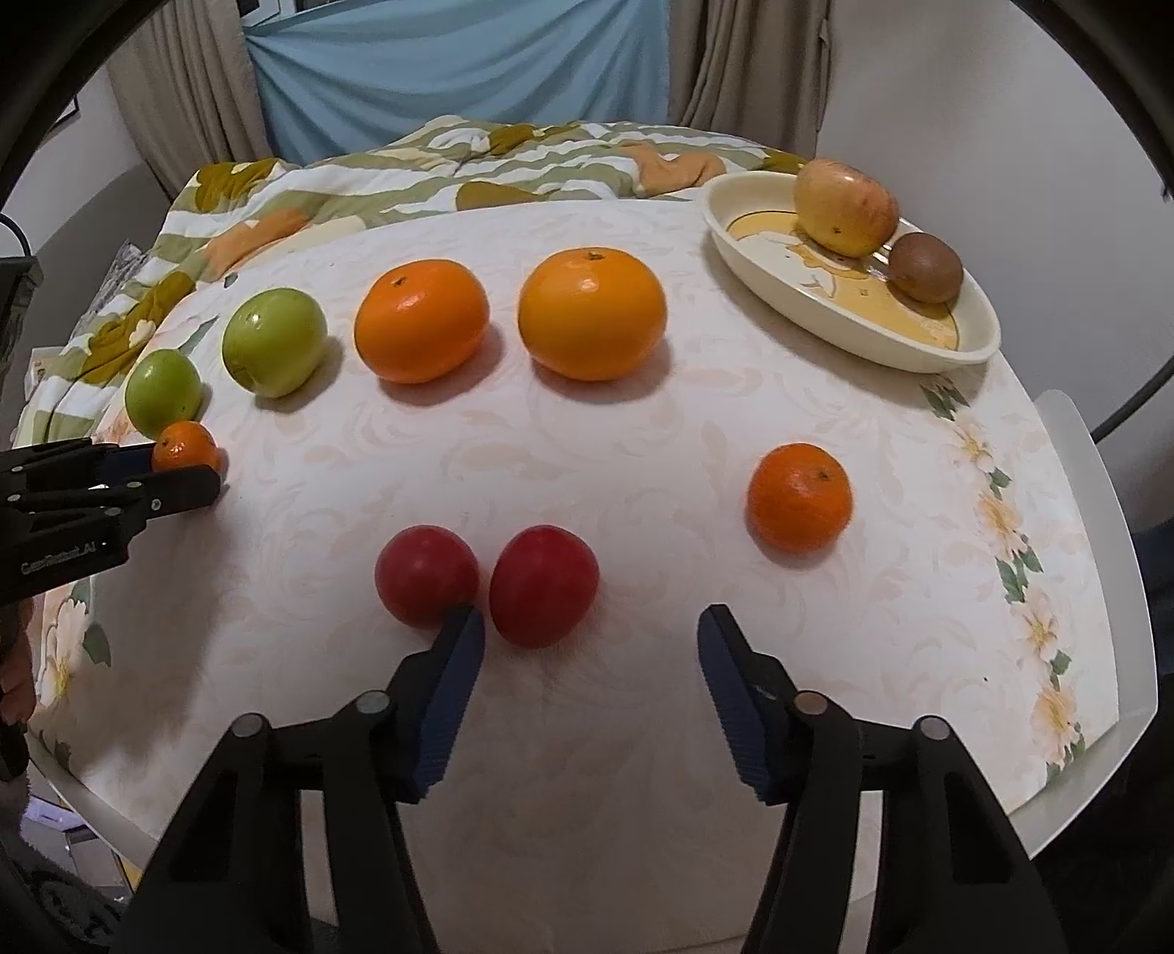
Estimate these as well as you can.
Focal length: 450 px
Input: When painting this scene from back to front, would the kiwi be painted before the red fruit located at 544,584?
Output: yes
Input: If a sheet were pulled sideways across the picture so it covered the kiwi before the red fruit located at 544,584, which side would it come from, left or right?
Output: right
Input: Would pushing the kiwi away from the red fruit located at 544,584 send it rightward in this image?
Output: yes
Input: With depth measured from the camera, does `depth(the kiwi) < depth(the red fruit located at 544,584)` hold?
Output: no
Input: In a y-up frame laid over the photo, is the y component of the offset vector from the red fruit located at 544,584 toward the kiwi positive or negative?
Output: positive
